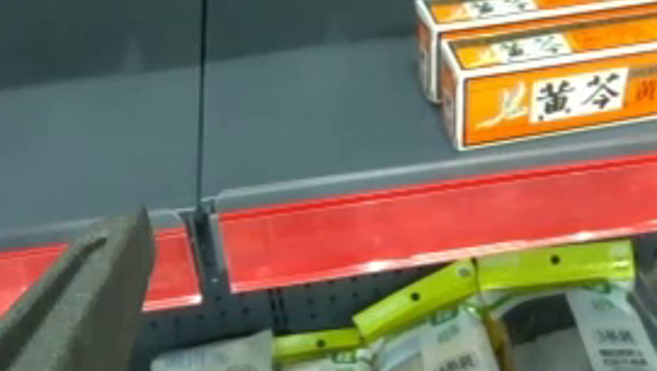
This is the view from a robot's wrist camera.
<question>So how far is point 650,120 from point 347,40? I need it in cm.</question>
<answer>About 19.5 cm, straight-line.</answer>
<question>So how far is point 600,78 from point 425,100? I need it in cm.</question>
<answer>About 9.7 cm, straight-line.</answer>
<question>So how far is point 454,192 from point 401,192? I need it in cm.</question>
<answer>About 2.8 cm, straight-line.</answer>
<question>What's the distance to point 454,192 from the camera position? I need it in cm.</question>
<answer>Estimated at 41.0 cm.</answer>
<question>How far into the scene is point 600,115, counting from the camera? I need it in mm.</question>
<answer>Looks like 421 mm.</answer>
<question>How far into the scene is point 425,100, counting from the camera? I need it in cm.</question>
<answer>45.5 cm, roughly.</answer>
